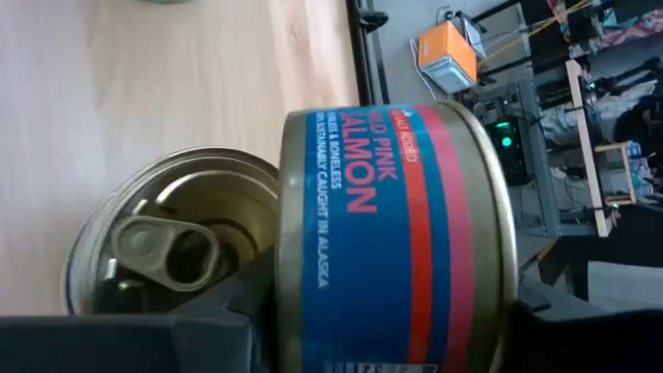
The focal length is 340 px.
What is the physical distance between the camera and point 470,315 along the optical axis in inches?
2.61

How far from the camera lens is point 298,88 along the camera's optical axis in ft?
1.513

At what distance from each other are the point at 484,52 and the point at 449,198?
344.7 cm

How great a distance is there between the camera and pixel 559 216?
2.498m

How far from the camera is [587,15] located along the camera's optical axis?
228.6cm

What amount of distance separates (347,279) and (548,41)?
3476mm

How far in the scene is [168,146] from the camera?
0.187m

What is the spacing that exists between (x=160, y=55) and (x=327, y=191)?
0.565ft

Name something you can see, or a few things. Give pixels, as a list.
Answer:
- pull-tab tin (170, 249)

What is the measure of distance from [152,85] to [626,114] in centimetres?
323.1

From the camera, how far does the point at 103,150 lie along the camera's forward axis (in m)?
0.164

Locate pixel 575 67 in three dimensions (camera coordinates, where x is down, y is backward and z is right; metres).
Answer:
(-0.837, -2.300, 1.650)

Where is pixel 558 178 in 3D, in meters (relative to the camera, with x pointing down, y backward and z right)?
(-0.083, -2.687, 1.790)

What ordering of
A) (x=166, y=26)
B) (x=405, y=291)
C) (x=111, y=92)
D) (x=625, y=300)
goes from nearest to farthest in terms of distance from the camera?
(x=405, y=291) < (x=111, y=92) < (x=166, y=26) < (x=625, y=300)

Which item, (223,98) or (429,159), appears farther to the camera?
(223,98)

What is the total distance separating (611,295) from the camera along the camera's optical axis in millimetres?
3816

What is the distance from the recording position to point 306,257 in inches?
2.60
